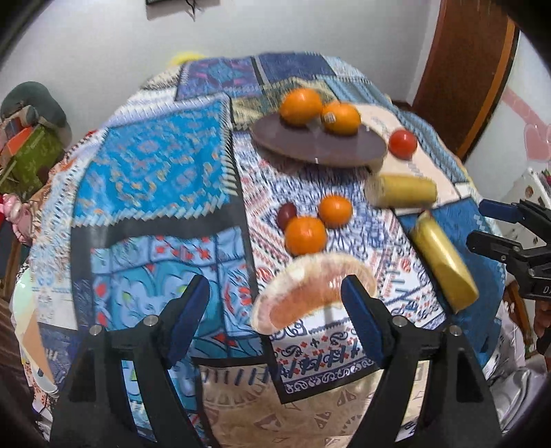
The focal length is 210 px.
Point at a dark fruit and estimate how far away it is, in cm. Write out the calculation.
Pixel: (288, 210)
Edge pixels: (277, 224), (294, 205)
Apparent size = √((294 − 277)² + (224 − 205)²) = 25 px
Real size ≈ 2.4 cm
Distance = focal length × real size / apparent size = 210 × 2.4 / 25 = 20.2 cm
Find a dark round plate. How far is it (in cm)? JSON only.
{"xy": [312, 145], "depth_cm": 27.5}
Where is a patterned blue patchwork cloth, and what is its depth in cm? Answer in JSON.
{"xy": [169, 195], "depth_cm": 22.1}
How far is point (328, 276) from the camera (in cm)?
16.0
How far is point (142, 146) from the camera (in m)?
0.247
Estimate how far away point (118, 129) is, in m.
0.301
